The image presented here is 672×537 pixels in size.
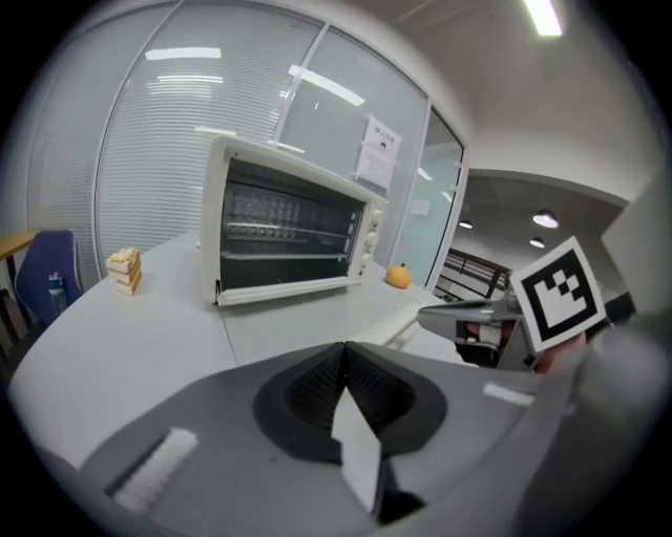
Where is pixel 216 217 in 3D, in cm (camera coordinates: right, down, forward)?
(-17.0, -6.9, 18.7)

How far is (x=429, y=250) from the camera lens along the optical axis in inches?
68.15

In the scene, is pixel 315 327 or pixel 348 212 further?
pixel 348 212

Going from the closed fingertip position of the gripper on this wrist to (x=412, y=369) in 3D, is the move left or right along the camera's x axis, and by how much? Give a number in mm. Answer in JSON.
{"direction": "right", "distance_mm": 28}

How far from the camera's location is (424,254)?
171.5 cm

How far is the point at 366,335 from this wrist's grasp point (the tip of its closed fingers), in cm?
17.8

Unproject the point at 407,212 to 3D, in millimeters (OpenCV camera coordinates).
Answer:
(608, -460, 1244)

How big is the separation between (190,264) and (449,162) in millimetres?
2371

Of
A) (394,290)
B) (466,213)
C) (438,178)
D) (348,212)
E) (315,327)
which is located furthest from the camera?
(466,213)

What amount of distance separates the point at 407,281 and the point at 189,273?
0.673m

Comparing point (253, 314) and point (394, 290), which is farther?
point (394, 290)

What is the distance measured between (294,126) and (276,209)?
0.625 meters

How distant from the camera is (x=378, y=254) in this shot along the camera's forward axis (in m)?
1.295

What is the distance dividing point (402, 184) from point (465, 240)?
5.673 metres

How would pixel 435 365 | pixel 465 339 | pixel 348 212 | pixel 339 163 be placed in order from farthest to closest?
pixel 339 163
pixel 348 212
pixel 465 339
pixel 435 365

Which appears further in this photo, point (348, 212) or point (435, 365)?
point (348, 212)

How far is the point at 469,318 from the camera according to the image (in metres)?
0.126

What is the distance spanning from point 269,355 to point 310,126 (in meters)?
1.063

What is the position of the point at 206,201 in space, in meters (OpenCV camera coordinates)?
(-0.175, -0.086, 0.168)

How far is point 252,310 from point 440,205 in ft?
6.674

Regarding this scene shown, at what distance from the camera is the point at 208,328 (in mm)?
193

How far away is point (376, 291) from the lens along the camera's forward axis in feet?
1.600

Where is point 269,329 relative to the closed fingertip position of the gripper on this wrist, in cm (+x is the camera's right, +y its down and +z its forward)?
(-11.6, 5.0, 12.1)

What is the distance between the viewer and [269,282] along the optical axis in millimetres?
315

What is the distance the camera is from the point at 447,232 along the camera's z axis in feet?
5.567

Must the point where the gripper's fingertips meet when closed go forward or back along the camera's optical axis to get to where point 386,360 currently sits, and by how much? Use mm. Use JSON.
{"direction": "back", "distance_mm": 34}

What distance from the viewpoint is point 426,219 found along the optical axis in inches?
60.40
